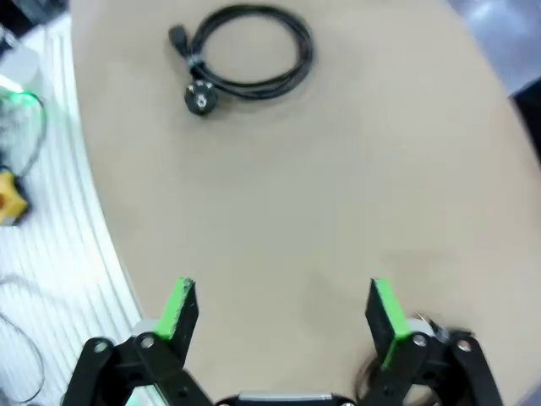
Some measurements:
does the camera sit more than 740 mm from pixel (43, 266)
No
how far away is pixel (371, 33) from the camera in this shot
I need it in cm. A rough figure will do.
About 36 cm
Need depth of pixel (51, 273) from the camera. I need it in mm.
About 462 mm
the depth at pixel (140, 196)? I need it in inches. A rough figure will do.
About 13 in
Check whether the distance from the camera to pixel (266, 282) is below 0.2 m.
No
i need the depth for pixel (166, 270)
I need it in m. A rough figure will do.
About 0.32 m
